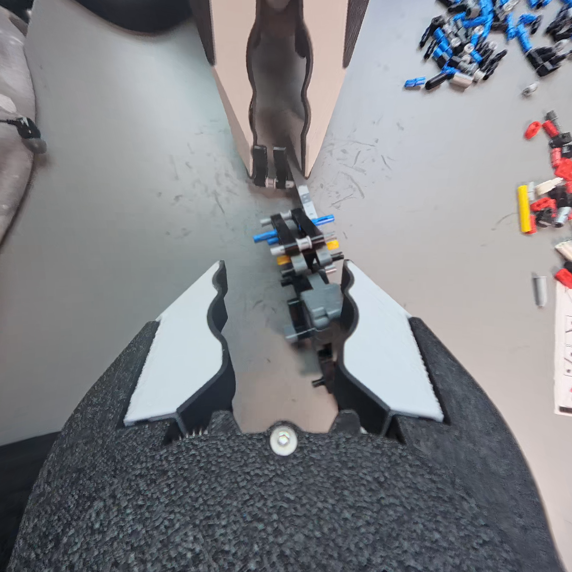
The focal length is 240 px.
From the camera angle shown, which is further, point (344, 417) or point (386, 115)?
point (386, 115)

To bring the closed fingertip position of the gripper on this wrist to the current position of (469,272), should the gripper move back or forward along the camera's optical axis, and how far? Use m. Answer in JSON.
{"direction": "forward", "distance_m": 0.044}

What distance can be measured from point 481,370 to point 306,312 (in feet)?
0.522

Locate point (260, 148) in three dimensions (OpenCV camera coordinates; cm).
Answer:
(-1.7, -9.4, 16.4)

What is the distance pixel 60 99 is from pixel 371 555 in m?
0.312

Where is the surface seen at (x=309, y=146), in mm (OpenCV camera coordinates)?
(16, -98, 168)

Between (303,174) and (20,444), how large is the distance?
0.892 feet

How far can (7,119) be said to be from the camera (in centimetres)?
17.2

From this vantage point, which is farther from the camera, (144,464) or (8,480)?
(8,480)

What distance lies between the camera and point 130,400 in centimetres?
6.3

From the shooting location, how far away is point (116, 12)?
19.1 centimetres

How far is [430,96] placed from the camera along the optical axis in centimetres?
21.0

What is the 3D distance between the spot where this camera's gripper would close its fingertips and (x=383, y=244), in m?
0.092

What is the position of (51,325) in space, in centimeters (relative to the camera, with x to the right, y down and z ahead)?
(-16.9, 2.9, 17.4)

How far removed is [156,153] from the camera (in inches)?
7.53

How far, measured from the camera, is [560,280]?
19.7 cm

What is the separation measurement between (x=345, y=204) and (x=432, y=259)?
0.084 metres

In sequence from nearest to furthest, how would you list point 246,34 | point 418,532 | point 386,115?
point 418,532, point 246,34, point 386,115

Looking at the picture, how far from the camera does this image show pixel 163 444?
0.179 ft

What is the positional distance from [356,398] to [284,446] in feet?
0.084

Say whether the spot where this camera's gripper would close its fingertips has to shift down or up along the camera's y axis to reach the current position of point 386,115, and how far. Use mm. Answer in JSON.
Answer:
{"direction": "up", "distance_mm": 132}

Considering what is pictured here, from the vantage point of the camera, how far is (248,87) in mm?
146

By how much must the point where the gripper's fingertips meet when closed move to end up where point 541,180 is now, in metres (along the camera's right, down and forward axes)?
(0.221, -0.077, 0.055)

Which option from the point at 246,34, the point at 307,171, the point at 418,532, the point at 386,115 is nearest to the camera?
the point at 418,532

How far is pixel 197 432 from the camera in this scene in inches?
2.65

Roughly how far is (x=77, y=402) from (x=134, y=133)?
0.680 ft
